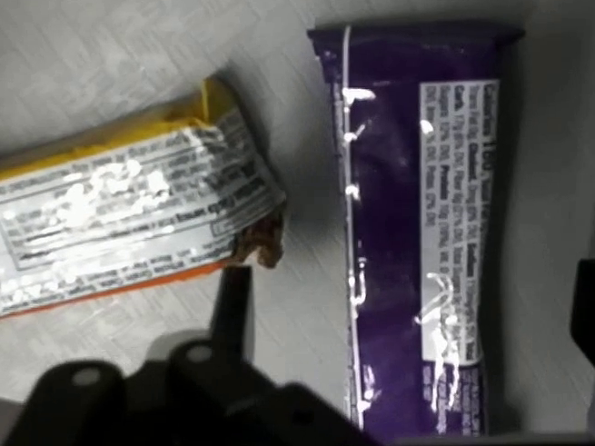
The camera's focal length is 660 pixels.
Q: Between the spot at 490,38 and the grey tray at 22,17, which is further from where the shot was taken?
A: The grey tray at 22,17
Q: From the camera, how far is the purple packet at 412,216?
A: 16.1 cm
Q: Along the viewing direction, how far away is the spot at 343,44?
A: 15.4 cm
